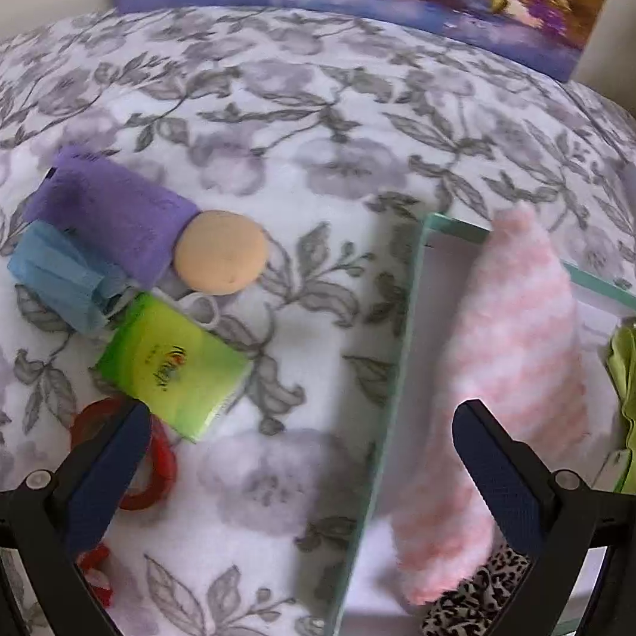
Prompt: I'm curious how wide the beige puff @ column 221, row 261 is.
(A) 261 mm (B) 151 mm (C) 50 mm (D) 87 mm
Response: C

Prompt: how far the blue cloth @ column 63, row 277 from the beige puff @ column 221, row 261
(A) 88 mm (B) 35 mm (C) 22 mm (D) 55 mm
Response: A

Prompt: Distance, the pink-and-white fluffy cloth @ column 511, row 367 to the purple cloth @ column 111, row 218?
(A) 48 mm (B) 212 mm (C) 23 mm (D) 101 mm
Response: B

Prompt: Tell which is farther away: the green tissue pack @ column 173, row 367 or the beige puff @ column 221, row 261.
(A) the green tissue pack (B) the beige puff
Response: B

